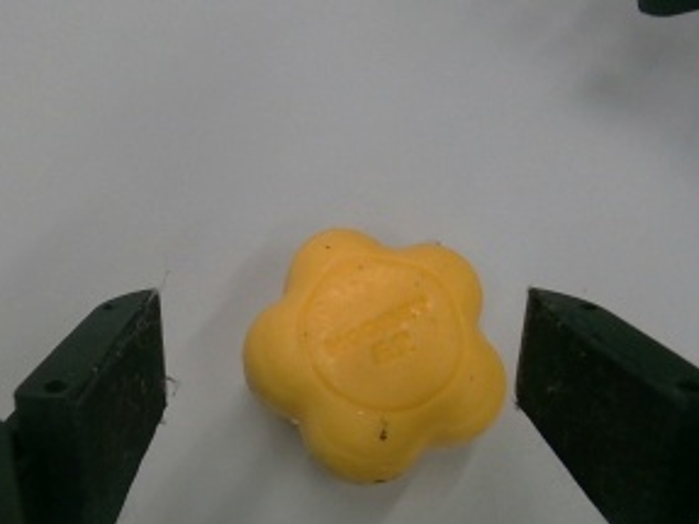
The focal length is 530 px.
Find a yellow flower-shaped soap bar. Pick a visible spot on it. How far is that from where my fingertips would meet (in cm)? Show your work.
Where the fingertips would meet: at (333, 322), depth ≈ 11.2 cm
Yellow flower-shaped soap bar: at (373, 361), depth ≈ 12.0 cm
Ahead = object depth - fingertip depth = 12.0 - 11.2 = 0.8 cm
Right of the fingertips ≈ 1.0 cm
Down from the fingertips ≈ 0.9 cm
Distance = sqrt(ahead^2 + right^2 + down^2) = sqrt(0.8^2 + 1.0^2 + 0.9^2) = 1.6 cm
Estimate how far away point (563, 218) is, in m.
0.175
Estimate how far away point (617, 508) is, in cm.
7.3
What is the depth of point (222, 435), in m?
0.148
